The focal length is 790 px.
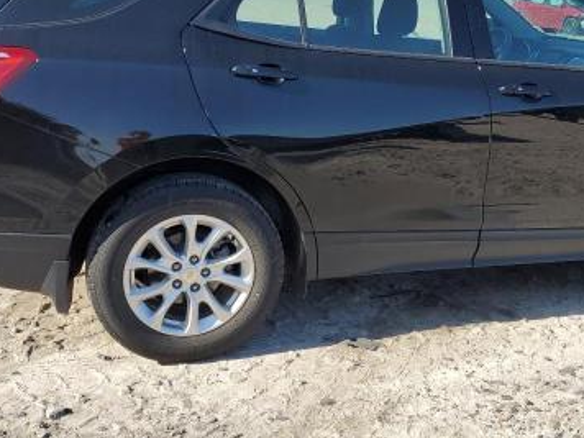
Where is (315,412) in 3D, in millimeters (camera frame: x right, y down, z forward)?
(95, 742, 3100)

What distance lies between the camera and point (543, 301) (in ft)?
13.4

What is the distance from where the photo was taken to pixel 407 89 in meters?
3.37

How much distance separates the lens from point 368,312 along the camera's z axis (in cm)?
397

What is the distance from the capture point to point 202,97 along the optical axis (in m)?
3.17

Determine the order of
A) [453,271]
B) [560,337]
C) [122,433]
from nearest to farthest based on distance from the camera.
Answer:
[122,433] → [560,337] → [453,271]

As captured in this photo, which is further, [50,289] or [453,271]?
[453,271]

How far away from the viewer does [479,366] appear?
343 centimetres

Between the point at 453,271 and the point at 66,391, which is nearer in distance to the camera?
the point at 66,391

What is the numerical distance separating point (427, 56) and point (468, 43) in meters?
0.22

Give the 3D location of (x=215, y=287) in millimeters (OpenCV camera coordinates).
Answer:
(-315, 287, 3412)

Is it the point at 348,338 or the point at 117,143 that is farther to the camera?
the point at 348,338

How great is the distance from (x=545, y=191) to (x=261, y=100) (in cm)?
141

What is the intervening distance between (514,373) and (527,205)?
779 millimetres

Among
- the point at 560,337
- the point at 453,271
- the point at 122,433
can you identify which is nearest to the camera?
the point at 122,433

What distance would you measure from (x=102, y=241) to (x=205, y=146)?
0.55 m

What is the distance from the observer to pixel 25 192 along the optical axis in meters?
3.16

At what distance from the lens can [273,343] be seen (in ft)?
11.9

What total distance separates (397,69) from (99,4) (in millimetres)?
1248

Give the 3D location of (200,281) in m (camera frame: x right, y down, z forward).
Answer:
(-0.37, 0.25, 3.33)

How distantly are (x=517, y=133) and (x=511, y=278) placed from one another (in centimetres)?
117

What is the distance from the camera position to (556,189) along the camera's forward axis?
3.63 m

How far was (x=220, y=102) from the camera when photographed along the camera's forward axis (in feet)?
10.5
